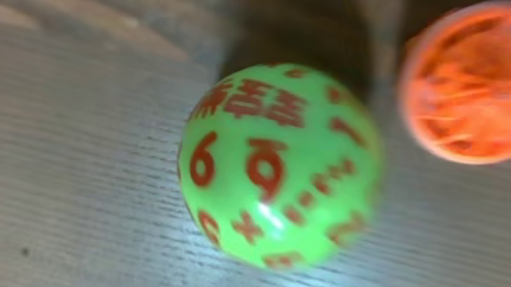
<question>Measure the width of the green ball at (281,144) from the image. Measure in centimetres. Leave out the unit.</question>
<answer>6.1</answer>
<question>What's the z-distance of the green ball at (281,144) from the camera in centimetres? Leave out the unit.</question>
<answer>12.0</answer>
